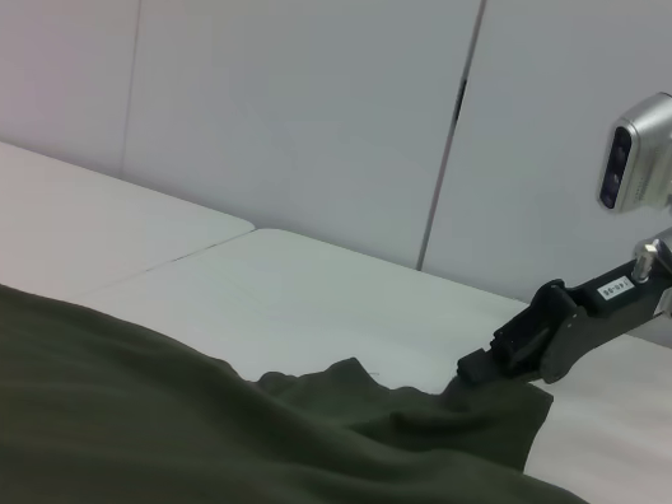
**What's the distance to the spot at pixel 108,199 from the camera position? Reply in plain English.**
The distance between the lens and the spot at pixel 108,199 is 847 millimeters.

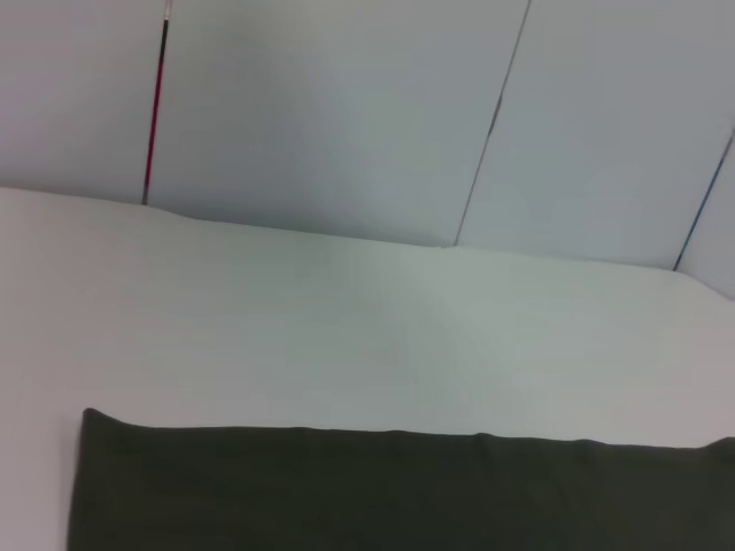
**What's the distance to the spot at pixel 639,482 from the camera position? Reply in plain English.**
The distance between the lens and the spot at pixel 639,482 is 492 millimeters.

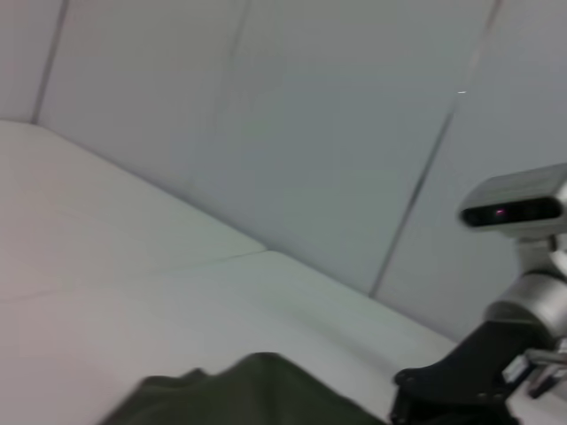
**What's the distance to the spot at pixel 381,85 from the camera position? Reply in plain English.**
The distance between the lens and the spot at pixel 381,85 is 834 millimeters.

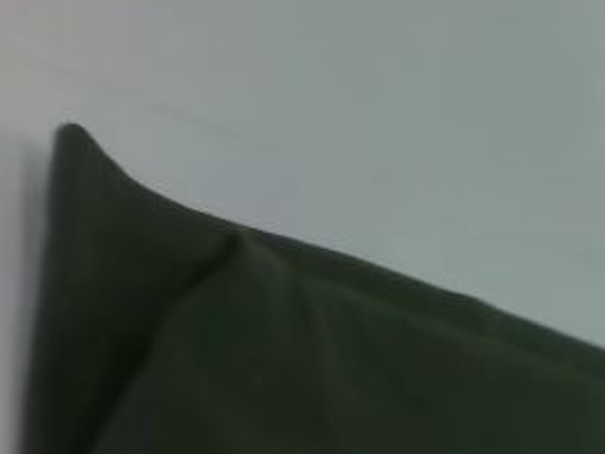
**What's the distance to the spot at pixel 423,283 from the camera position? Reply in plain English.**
The distance between the lens and the spot at pixel 423,283 is 378 millimeters.

